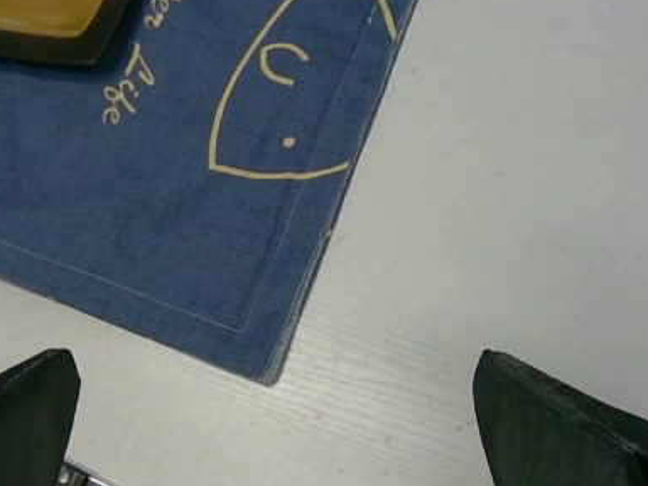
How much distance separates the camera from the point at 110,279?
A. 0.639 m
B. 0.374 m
B.
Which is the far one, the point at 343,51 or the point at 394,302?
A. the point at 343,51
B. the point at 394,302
A.
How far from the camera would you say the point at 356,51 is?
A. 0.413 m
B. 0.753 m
A.
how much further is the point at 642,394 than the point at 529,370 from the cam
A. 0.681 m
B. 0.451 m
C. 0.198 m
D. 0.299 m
C.
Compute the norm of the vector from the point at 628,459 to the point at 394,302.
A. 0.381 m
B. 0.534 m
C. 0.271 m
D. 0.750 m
C.
